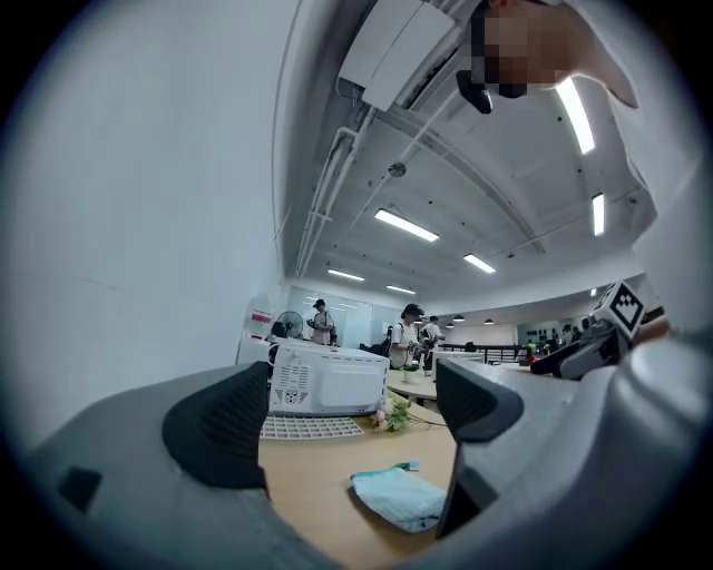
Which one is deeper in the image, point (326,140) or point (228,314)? point (326,140)
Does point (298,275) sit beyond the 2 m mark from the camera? yes
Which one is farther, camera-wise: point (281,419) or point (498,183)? point (498,183)
